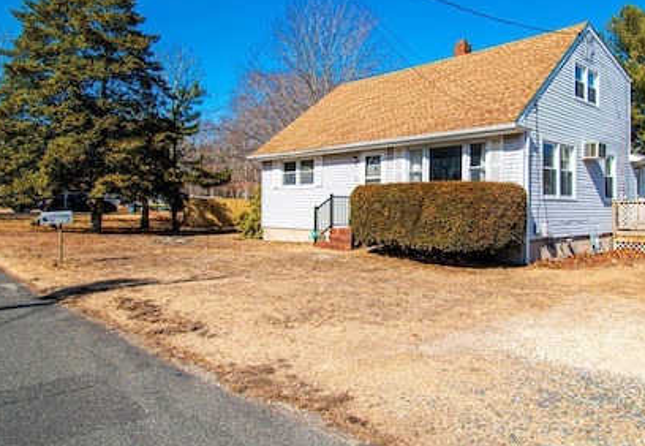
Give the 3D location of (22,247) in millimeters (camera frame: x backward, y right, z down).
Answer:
(-15814, -8449, 640)

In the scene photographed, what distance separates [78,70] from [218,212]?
10.7 metres

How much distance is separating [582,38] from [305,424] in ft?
50.6

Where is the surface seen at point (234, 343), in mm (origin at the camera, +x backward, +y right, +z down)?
(-5988, -937, 1296)

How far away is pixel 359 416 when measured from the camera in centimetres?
409

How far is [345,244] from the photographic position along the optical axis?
51.8 ft

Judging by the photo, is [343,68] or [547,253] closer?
[547,253]

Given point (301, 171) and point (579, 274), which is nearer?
point (579, 274)

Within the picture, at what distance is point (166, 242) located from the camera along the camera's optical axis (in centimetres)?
1869

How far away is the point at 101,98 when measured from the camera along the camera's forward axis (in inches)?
848

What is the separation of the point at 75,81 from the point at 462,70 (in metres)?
14.7

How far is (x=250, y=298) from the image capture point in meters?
8.42

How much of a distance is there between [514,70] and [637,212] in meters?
6.12

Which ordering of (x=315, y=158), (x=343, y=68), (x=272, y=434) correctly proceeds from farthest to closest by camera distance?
(x=343, y=68)
(x=315, y=158)
(x=272, y=434)

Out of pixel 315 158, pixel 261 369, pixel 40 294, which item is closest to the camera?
pixel 261 369

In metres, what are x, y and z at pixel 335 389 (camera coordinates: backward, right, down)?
(-4.64, 0.13, 1.40)

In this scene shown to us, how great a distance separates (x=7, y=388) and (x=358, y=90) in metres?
17.9

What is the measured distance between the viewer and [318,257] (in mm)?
14088

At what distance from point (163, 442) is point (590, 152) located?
14.8 m

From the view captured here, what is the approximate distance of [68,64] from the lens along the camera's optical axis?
20778 mm

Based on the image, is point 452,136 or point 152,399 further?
point 452,136

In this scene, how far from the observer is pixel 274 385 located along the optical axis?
4771mm

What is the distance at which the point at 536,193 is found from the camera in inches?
518
